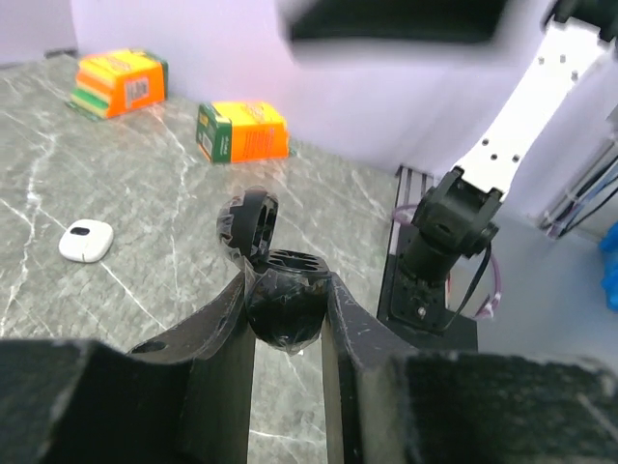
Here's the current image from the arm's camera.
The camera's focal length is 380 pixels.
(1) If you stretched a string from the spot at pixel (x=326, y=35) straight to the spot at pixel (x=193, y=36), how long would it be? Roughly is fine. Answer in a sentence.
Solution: It comes to 671 mm.
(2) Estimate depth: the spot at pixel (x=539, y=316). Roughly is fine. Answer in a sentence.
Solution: I'd estimate 517 mm.
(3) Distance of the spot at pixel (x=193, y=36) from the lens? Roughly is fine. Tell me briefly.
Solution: 699 mm, roughly.
